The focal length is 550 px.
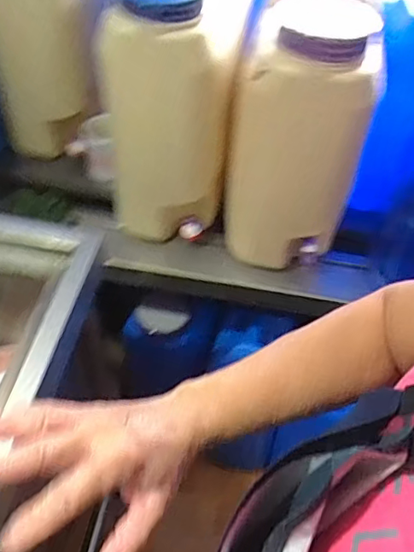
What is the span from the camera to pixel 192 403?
1.381 feet

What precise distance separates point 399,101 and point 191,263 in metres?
0.431

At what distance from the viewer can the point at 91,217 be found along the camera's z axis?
41.36 inches

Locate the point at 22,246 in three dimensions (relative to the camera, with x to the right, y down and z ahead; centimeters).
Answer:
(-22.0, -3.5, 66.0)

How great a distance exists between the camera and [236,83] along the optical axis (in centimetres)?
72.2

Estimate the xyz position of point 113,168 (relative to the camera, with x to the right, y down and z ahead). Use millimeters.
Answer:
(-184, -213, 1090)

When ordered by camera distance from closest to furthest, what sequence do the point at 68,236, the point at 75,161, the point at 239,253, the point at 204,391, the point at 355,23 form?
1. the point at 204,391
2. the point at 68,236
3. the point at 355,23
4. the point at 239,253
5. the point at 75,161

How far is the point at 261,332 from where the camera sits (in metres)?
1.199

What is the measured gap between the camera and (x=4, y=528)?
13.70 inches

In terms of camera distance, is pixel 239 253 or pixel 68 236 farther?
pixel 239 253

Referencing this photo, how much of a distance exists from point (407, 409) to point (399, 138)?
740mm

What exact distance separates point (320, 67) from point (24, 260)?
426 mm

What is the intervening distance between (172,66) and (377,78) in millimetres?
266

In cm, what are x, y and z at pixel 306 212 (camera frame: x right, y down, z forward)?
(16.0, -10.3, 87.6)

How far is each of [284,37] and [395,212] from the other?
0.521 metres

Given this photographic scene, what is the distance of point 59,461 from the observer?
0.355m

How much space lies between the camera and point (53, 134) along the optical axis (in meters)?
1.082

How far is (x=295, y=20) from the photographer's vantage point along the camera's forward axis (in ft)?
2.457

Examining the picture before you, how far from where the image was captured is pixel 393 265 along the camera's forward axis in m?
0.936

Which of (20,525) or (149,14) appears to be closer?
(20,525)

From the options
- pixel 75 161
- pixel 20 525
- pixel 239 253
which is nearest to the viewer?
pixel 20 525

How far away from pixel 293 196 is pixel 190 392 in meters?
0.500
